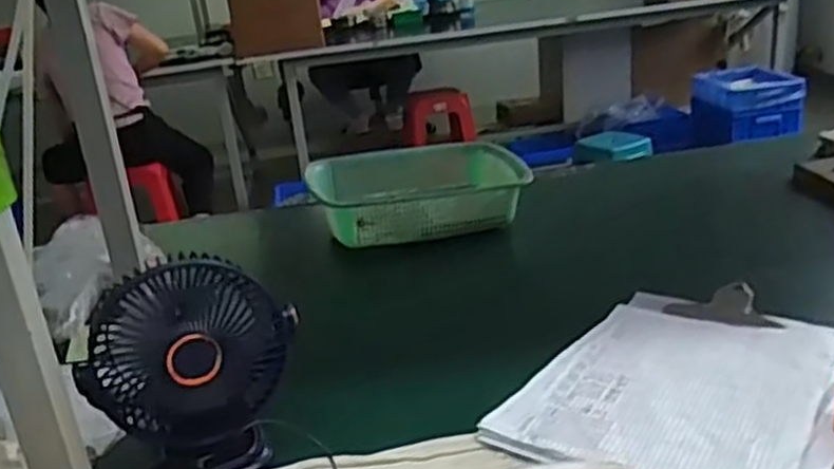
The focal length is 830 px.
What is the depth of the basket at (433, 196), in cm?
120.2
